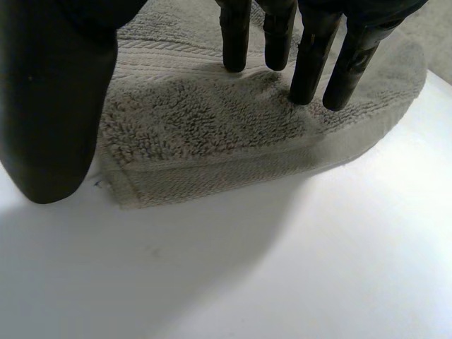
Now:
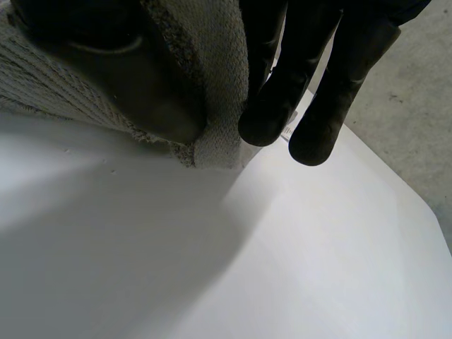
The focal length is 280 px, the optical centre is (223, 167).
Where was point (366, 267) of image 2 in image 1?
out of view
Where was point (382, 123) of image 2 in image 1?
out of view
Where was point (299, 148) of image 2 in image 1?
moved
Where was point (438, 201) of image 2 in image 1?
out of view
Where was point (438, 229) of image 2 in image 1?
out of view
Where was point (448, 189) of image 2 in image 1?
out of view
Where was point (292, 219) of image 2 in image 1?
out of view
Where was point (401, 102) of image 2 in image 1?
out of view
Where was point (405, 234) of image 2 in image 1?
out of view
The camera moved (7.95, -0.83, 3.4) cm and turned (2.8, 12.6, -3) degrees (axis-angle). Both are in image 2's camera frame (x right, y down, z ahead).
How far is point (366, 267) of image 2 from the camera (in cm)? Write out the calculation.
Same point in image 1: out of view, so can't triangulate
Depth: about 24.5 cm
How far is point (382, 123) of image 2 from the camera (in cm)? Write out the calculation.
Same point in image 1: out of view, so can't triangulate
Depth: about 61.1 cm
